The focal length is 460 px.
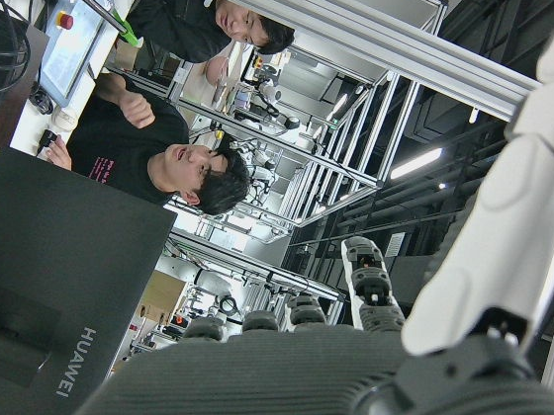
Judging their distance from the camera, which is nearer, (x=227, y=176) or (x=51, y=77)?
(x=51, y=77)

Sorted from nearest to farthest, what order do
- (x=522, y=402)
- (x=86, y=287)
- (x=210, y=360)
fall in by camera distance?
(x=522, y=402) < (x=210, y=360) < (x=86, y=287)

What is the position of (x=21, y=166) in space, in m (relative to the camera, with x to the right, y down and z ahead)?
(-0.419, -0.067, 0.749)

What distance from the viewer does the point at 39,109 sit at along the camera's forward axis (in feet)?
3.365

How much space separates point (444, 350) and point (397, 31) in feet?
2.019

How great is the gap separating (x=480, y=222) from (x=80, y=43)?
3.758 feet

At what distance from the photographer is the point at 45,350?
650mm

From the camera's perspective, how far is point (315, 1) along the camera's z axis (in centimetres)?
62.0

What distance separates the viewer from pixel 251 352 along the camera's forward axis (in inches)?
3.80

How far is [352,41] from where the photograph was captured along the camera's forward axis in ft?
2.048

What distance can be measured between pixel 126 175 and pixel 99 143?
0.124 m

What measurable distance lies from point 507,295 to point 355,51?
60.3 centimetres

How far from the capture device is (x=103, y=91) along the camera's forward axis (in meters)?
1.419

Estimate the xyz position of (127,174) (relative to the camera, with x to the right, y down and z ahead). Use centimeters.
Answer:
(-46.2, -10.2, 141.4)

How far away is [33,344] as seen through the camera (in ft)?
2.129

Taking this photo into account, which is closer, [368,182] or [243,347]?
[243,347]

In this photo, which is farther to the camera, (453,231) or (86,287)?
(86,287)

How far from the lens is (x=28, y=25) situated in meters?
0.761

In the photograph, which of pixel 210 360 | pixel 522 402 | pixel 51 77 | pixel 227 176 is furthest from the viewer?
pixel 227 176

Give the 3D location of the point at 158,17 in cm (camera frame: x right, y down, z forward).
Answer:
(-38.3, -61.7, 149.1)

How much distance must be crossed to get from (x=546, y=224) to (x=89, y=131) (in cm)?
148.0

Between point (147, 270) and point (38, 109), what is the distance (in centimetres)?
54.9

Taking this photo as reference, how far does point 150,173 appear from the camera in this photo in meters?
1.430
